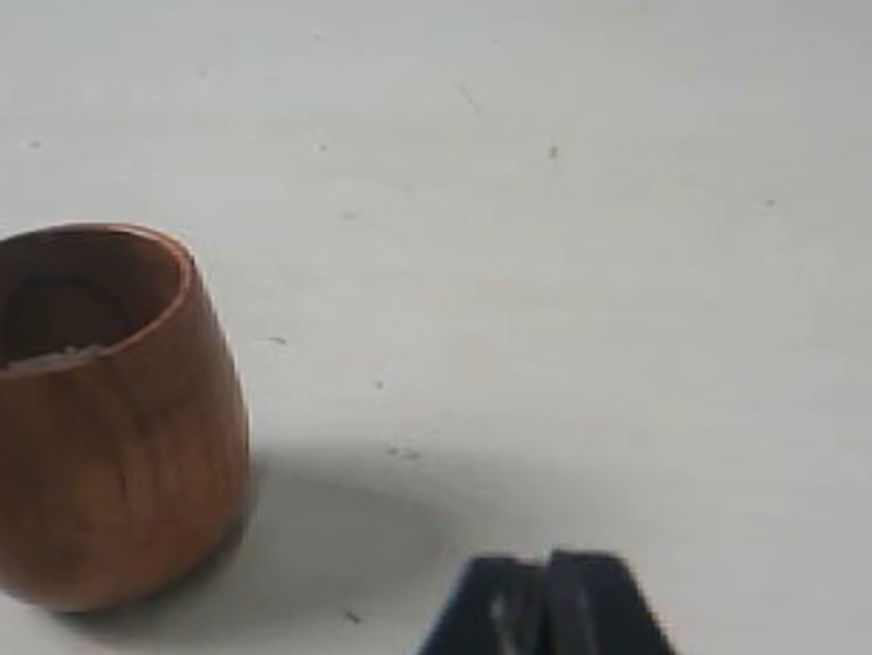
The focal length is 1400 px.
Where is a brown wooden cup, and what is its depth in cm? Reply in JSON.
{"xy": [75, 396], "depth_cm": 30.5}
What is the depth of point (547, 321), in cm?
44.8
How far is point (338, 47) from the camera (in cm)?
61.9
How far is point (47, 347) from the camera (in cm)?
36.6
